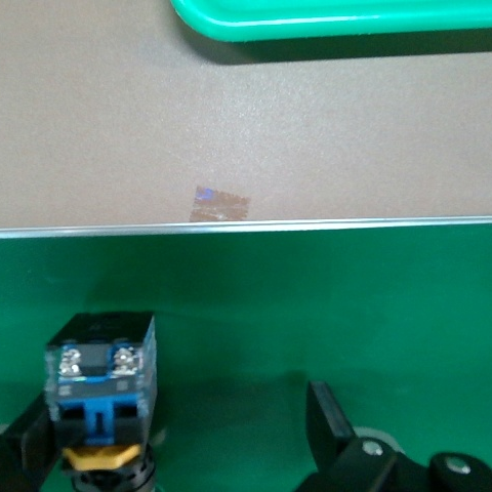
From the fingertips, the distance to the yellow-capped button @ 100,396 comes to 2.1 inches.
